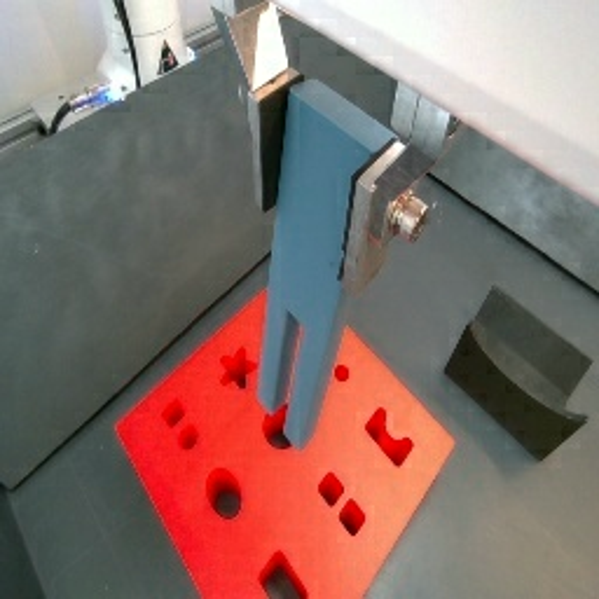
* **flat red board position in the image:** (387, 494)
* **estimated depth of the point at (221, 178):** 47 centimeters
